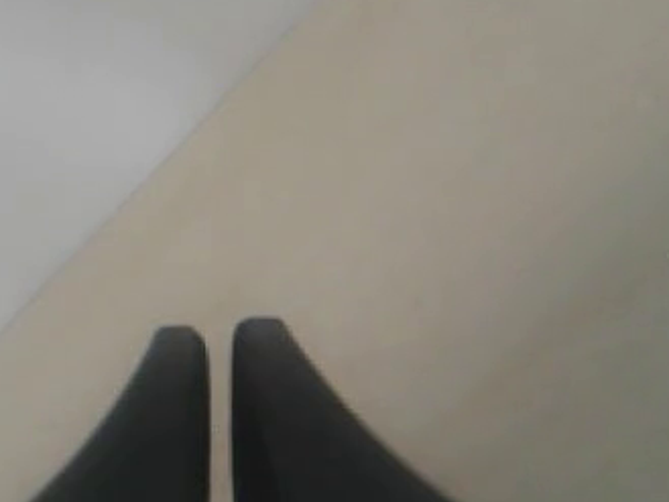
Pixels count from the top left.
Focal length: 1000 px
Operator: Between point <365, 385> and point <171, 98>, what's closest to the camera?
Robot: point <365, 385>
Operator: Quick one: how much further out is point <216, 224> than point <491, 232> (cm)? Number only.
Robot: 16.2
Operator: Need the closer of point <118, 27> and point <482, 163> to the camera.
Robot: point <482, 163>
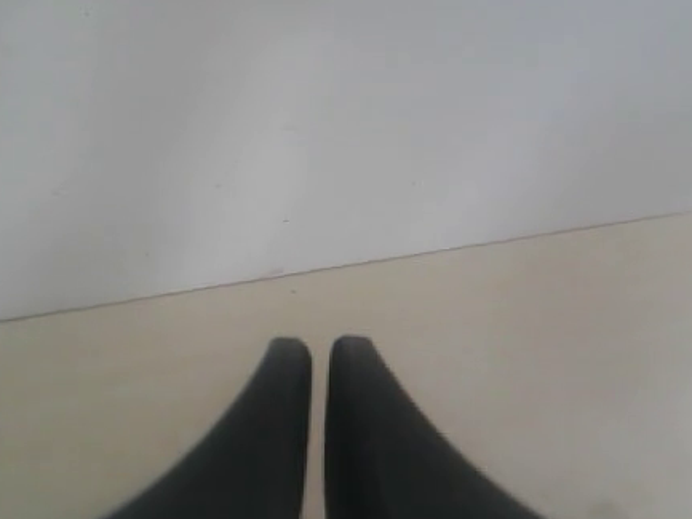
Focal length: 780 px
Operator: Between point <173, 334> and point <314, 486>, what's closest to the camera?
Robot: point <314, 486>
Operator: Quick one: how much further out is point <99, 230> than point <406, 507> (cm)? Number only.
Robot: 39.1
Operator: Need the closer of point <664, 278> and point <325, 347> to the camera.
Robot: point <325, 347>
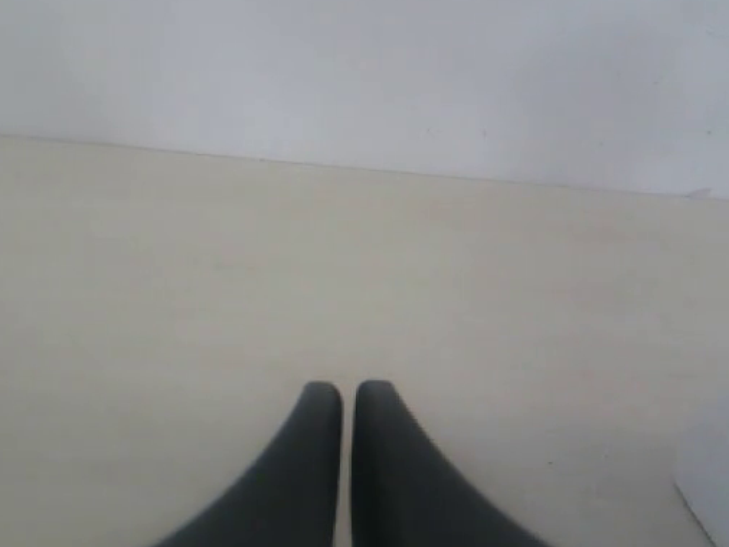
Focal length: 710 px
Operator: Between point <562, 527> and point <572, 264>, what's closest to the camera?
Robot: point <562, 527>
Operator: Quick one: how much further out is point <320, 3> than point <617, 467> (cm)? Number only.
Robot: 21.6
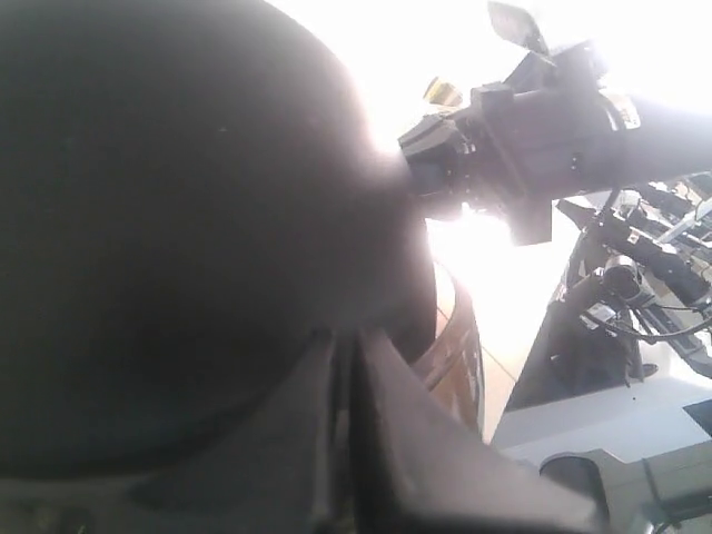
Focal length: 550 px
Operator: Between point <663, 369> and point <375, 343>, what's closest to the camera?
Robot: point <375, 343>
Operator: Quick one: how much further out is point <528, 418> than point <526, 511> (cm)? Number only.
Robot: 131.9
